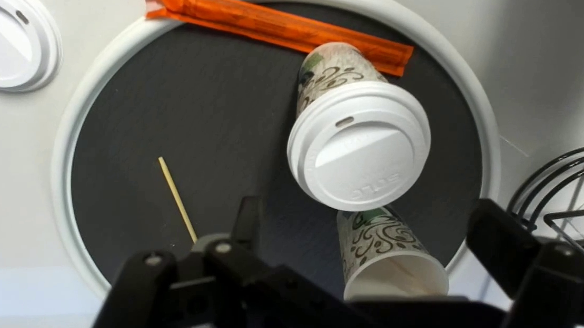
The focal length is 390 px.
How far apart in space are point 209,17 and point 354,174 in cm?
16.9

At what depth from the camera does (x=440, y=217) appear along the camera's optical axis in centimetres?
42.5

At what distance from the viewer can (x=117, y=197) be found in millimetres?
382

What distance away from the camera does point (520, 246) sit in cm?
12.5

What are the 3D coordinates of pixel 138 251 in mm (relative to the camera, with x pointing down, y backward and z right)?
(94, -413, -165)

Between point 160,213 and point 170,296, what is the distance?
30.8cm

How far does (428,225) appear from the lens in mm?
430

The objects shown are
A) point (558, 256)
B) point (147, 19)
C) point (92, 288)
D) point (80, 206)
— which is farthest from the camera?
point (92, 288)

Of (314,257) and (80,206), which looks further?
(314,257)

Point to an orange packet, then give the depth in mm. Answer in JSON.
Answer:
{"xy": [273, 28], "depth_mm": 308}

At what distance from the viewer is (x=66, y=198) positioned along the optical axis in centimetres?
37.1

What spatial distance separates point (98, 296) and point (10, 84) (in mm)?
236

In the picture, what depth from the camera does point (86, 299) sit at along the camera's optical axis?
460 millimetres

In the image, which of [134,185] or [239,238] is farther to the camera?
[134,185]

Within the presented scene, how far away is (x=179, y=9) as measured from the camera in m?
0.294

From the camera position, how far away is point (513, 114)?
39.0 centimetres

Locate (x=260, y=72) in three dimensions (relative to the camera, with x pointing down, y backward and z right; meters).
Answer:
(-0.080, -0.336, -0.027)

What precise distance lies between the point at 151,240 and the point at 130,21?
218 millimetres
